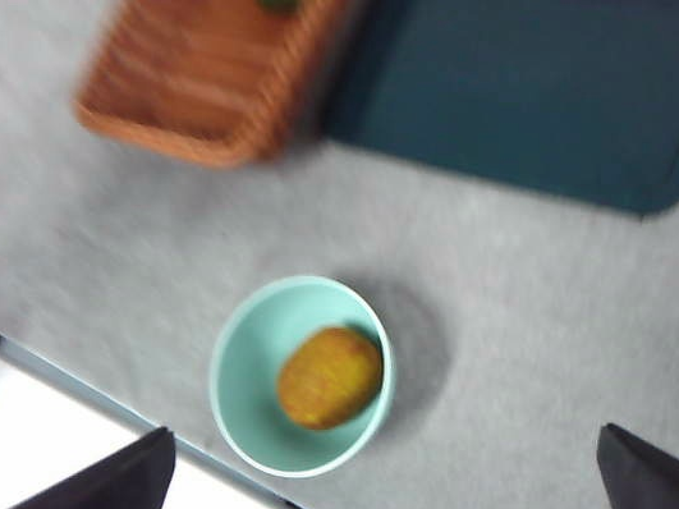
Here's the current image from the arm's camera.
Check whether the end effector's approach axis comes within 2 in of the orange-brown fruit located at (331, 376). nope
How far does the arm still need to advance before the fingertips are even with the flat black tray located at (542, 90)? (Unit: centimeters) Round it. Estimated 31 cm.
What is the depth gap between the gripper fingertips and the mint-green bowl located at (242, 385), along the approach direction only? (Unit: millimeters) Around 229 mm forward.
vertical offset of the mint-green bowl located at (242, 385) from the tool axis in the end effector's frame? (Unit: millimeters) For the arm to point straight at the mint-green bowl located at (242, 385), its up/down shift in gripper coordinates is 113 mm down.
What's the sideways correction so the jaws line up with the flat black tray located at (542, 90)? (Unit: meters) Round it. 0.11 m to the right, approximately.
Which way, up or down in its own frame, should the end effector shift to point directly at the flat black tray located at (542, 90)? In the gripper's own frame, pointing straight at the flat black tray located at (542, 90) requires the gripper to move up.
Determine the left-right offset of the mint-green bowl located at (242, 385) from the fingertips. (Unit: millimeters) I'd say 95 mm to the left.
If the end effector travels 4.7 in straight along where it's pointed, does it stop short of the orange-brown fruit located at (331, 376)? yep
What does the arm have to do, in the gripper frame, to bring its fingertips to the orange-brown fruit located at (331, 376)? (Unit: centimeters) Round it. You'd move 3 cm to the left, 9 cm down and 21 cm forward.
